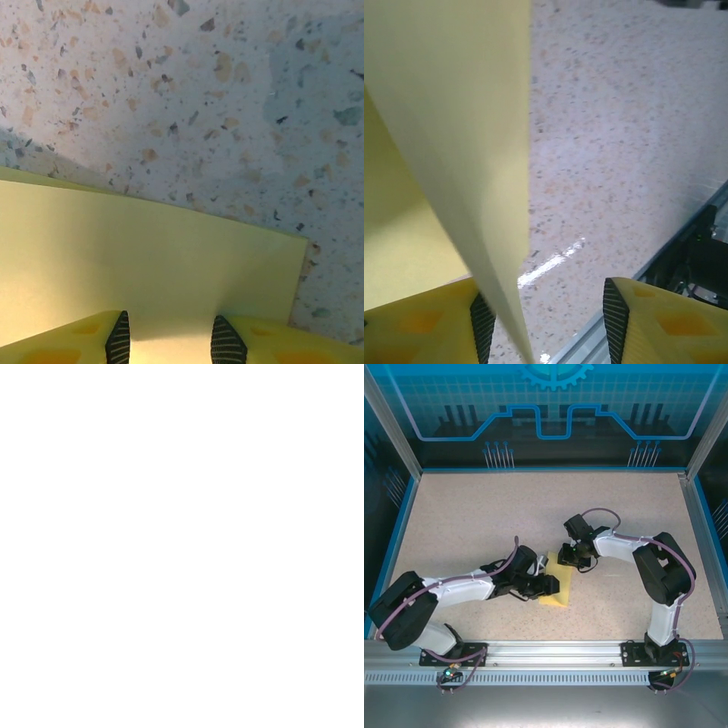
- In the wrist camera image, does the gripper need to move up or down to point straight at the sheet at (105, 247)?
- Up.
